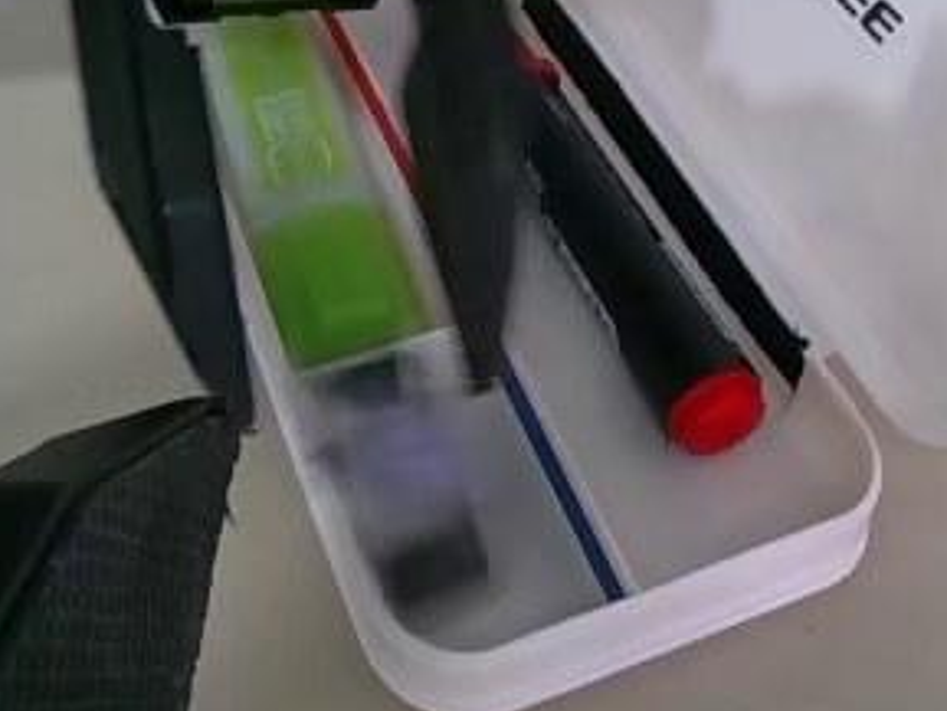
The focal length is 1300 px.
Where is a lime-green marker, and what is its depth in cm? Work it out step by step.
Position in the image: (342, 289)
Edges: (245, 206), (361, 163)
Size in pixels = sqrt((361 - 245)^2 + (206 - 163)^2) = 124 px
True size ≈ 2.4 cm
Depth = focal length * true size / size in pixels = 1300 * 2.4 / 124 = 25.2 cm
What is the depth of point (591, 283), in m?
0.241
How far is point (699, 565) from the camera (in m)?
0.216
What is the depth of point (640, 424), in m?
0.234
